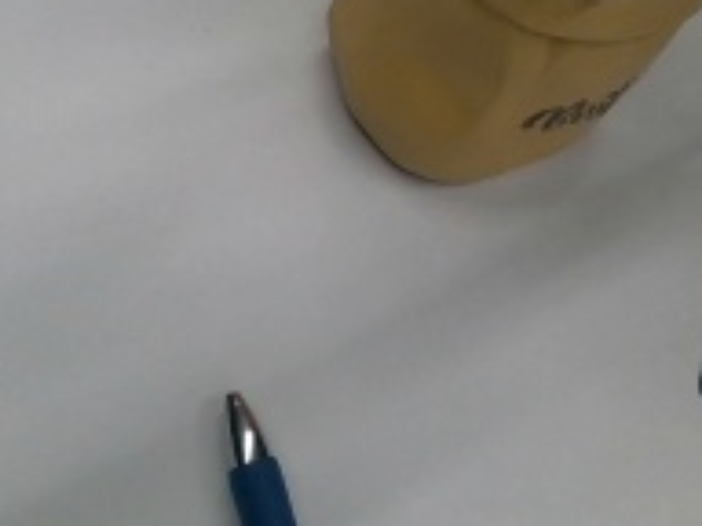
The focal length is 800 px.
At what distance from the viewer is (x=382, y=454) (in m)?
0.18

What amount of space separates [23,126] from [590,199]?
0.514ft

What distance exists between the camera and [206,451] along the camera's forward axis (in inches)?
6.89

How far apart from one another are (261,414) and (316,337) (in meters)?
0.02

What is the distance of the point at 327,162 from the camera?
0.21 m

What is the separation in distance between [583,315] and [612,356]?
0.01m

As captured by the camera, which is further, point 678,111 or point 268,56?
point 678,111

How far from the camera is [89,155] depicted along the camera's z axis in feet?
0.65

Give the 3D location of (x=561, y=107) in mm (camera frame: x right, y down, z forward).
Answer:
(50, -37, 193)

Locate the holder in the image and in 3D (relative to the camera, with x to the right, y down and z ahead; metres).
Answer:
[510, 42], at (0.034, -0.047, 0.171)

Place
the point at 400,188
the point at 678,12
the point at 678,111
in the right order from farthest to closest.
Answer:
1. the point at 678,111
2. the point at 400,188
3. the point at 678,12

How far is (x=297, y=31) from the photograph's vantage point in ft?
0.76

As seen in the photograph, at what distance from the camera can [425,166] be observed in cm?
20.9

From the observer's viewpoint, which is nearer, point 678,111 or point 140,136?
point 140,136

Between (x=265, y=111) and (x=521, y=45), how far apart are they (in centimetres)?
7.5

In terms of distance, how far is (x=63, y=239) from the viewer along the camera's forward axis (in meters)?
0.19

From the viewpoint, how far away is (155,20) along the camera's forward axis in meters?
0.22

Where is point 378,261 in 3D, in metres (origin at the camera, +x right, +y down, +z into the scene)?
(0.007, -0.001, 0.206)
